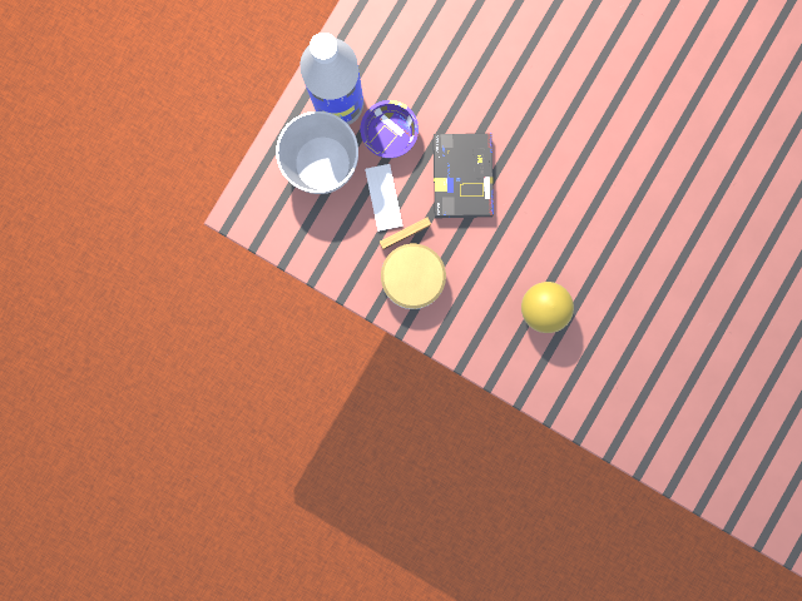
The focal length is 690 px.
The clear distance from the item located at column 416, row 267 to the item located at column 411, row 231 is 1 centimeter.
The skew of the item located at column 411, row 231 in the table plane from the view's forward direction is 64°.
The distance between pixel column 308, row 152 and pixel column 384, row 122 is 11 centimeters.
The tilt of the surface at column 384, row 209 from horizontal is 0°.
